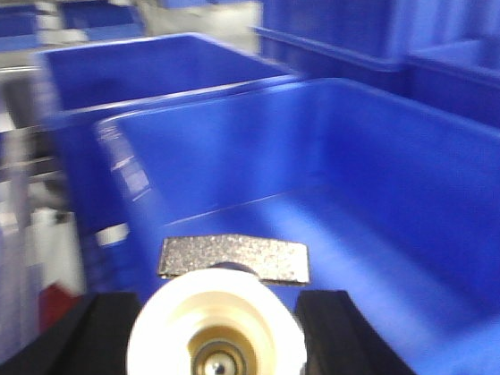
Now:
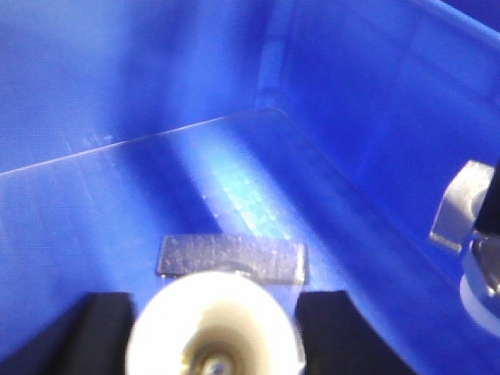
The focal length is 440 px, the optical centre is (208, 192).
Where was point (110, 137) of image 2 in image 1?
[214, 205]
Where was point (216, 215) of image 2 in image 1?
hidden
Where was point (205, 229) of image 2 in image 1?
hidden
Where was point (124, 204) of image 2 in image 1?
hidden
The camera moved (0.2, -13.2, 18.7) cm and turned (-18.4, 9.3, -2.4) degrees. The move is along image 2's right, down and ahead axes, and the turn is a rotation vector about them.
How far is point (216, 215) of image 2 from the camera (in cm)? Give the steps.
Same point in image 1: hidden, so can't triangulate
Estimated depth ≈ 35.5 cm
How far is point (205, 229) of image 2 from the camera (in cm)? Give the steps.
Same point in image 1: hidden, so can't triangulate
Estimated depth ≈ 34.4 cm
